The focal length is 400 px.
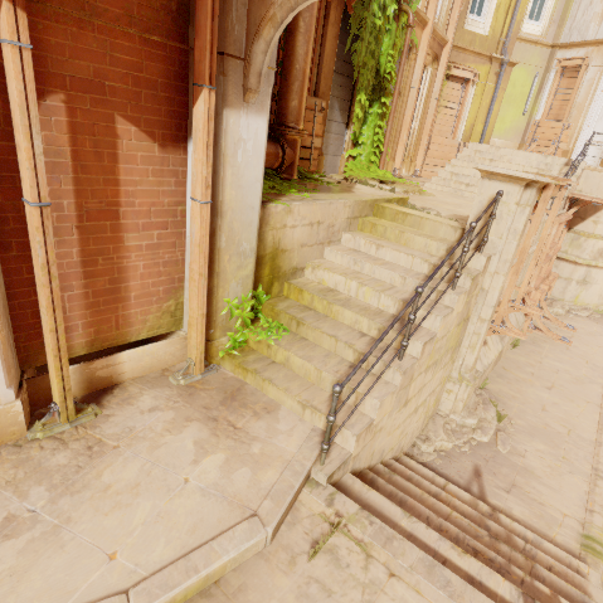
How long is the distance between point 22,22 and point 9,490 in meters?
3.55

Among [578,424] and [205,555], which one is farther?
[578,424]

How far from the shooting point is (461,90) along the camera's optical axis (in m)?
15.3

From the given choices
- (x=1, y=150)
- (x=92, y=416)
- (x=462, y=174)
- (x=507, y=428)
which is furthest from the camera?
(x=462, y=174)

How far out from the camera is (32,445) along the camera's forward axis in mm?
4001

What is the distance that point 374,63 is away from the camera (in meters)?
10.2

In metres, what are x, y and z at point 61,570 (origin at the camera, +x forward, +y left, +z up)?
(2.98, 1.70, -1.93)

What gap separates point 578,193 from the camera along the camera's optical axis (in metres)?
13.6

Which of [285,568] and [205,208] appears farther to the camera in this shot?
[205,208]

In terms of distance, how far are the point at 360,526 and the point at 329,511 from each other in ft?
1.08

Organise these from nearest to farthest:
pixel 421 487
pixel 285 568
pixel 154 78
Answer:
pixel 285 568 < pixel 154 78 < pixel 421 487

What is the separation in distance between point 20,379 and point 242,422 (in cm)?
222

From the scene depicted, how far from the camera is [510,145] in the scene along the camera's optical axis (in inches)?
755

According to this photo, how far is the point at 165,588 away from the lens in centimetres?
289

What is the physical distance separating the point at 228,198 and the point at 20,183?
6.19 feet

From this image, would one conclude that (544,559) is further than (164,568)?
Yes

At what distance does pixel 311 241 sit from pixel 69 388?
3.86 metres

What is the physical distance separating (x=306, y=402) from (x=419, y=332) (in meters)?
1.80

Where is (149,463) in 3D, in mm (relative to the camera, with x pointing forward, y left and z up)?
(3933, 1431, -1555)

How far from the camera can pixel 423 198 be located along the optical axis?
34.7 feet

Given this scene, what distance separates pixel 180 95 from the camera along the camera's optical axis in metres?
4.34

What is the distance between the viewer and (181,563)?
10.0 feet

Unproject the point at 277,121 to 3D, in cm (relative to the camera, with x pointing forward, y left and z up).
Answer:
(772, 41, 336)
